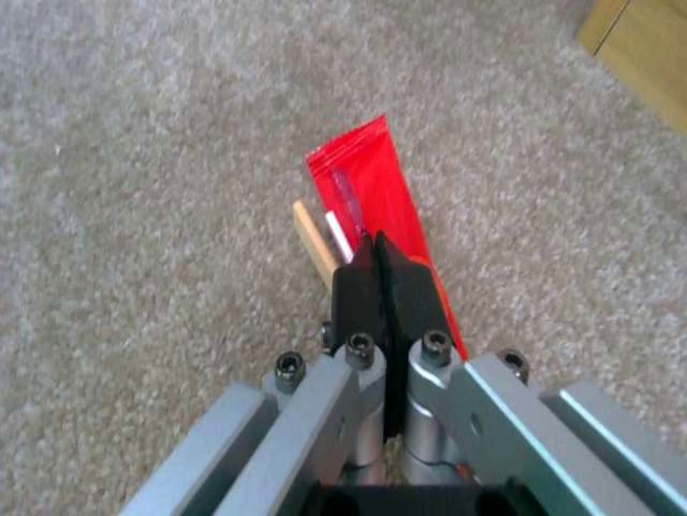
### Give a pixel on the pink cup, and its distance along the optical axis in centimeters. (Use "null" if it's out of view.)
null

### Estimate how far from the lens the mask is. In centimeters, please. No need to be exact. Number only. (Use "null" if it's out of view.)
null

